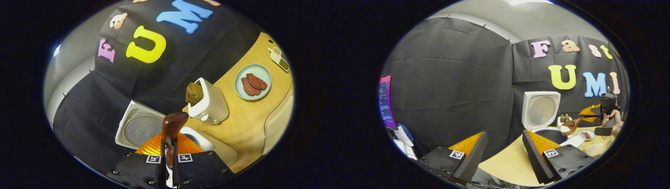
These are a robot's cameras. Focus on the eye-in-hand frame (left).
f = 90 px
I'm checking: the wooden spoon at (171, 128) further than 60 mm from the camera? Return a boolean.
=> True
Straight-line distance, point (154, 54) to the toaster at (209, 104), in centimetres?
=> 51.4 cm
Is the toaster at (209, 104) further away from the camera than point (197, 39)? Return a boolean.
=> False
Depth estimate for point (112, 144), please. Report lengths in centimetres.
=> 71.2 cm
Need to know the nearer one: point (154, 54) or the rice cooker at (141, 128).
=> The rice cooker at (141, 128)
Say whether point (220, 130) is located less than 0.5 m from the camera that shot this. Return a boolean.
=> True
